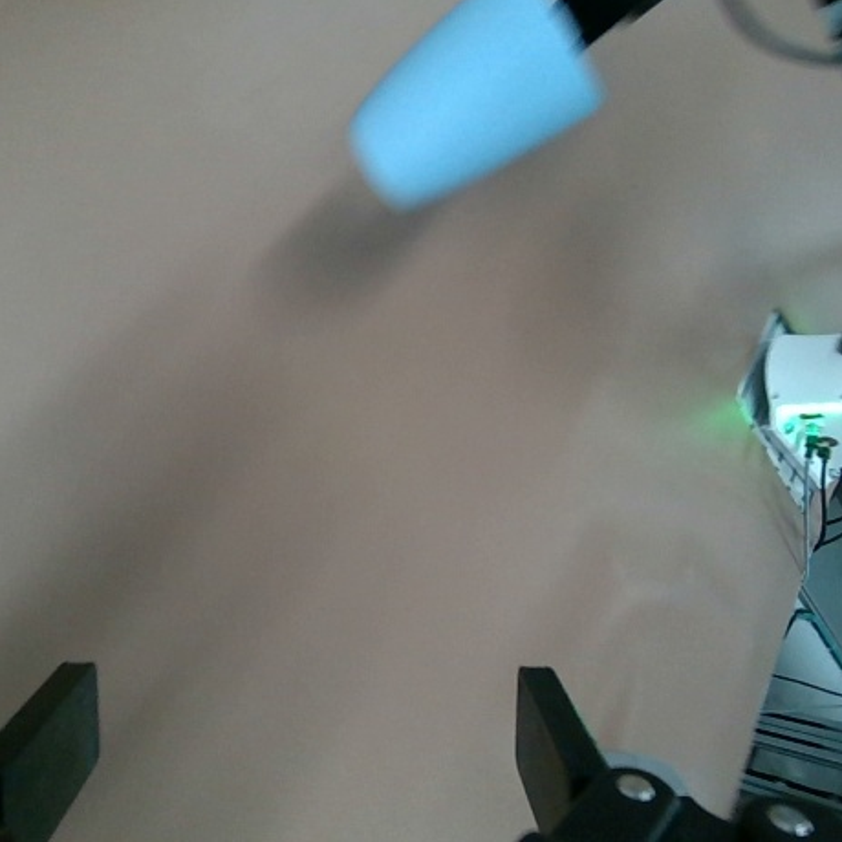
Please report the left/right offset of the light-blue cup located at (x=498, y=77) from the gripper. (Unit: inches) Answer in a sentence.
In the left-right direction, the light-blue cup located at (x=498, y=77) is displaced from the claw by 3.3 inches right.
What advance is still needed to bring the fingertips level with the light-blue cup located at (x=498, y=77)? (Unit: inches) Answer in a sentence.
The forward offset of the light-blue cup located at (x=498, y=77) from the gripper's fingertips along the tool axis is 8.5 inches.
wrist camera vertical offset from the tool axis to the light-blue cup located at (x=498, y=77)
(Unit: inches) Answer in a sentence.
According to the wrist camera, the light-blue cup located at (x=498, y=77) sits relative to the claw's center line at 8.4 inches up.
